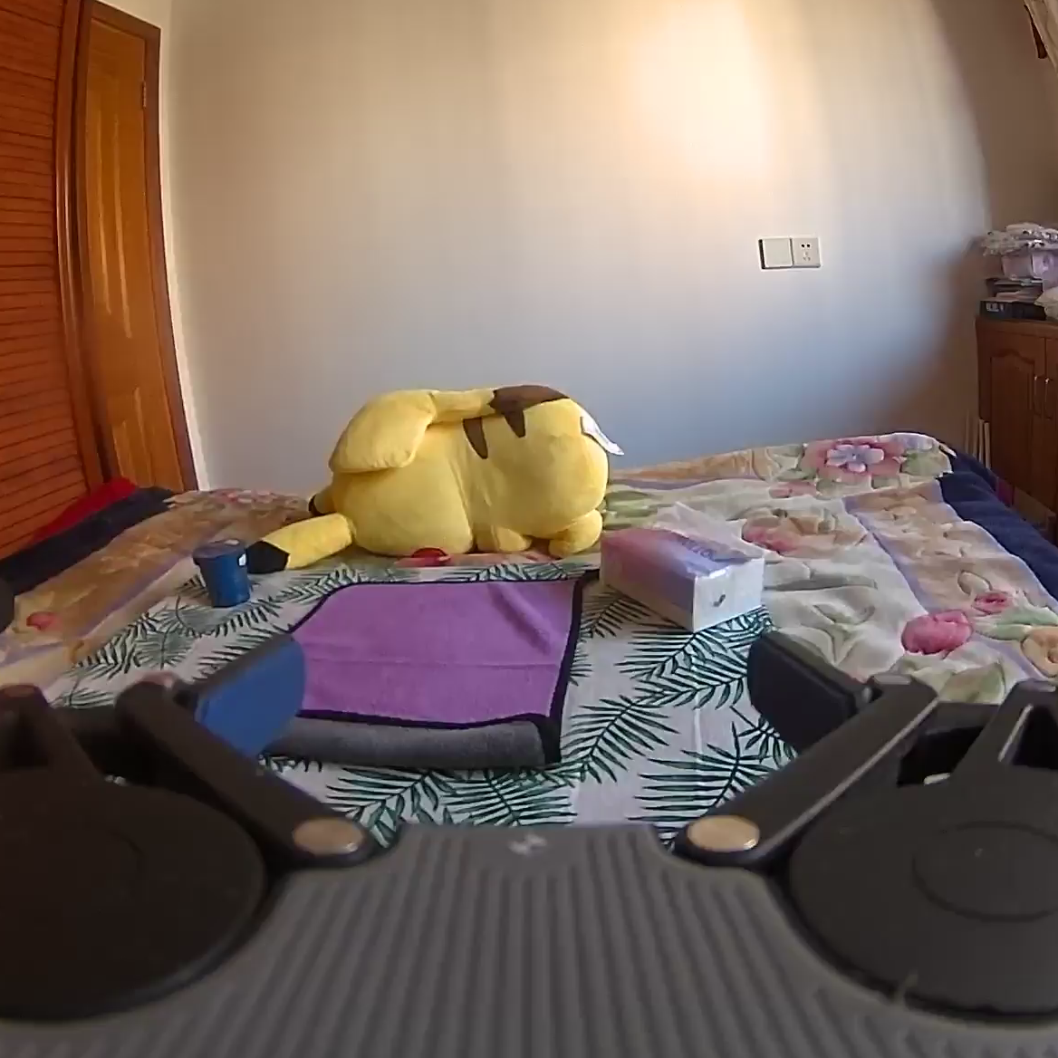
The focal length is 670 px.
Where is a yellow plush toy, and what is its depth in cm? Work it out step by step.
Location: (504, 470)
Edge pixels: (427, 390), (436, 548)
Size in the image = sqrt((436 - 427)**2 + (548 - 390)**2) = 158 px
Physical size ~ 21.0 cm
Depth = focal length * physical size / size in the image = 670 * 21.0 / 158 = 89.1 cm
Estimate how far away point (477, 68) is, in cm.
164.6
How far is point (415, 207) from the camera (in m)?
1.771
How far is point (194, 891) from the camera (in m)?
0.045
